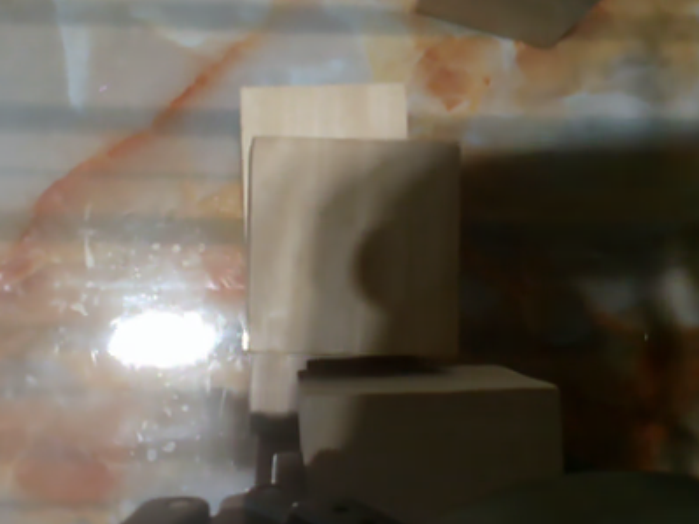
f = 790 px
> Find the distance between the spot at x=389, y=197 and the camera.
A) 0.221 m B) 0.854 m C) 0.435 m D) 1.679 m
A
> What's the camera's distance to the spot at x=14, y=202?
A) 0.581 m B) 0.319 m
B
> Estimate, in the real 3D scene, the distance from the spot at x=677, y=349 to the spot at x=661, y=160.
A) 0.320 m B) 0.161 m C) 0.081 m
C
